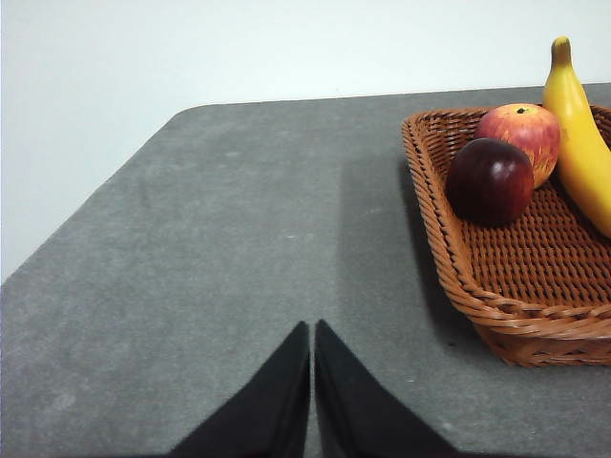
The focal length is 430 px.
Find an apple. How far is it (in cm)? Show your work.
Location: (520, 134)
Edge pixels: (495, 109), (557, 161)
Size in the image = √((557 − 495)² + (161 − 109)²) = 81 px
Physical size ≈ 6.7 cm
Depth = focal length × physical size / size in the image = 430 × 6.7 / 81 = 35.6 cm
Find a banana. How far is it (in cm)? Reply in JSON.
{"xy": [578, 143], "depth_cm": 35.9}
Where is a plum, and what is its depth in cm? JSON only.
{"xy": [489, 182], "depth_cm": 31.7}
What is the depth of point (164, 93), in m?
0.708
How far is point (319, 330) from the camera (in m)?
0.113
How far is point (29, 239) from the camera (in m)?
0.845
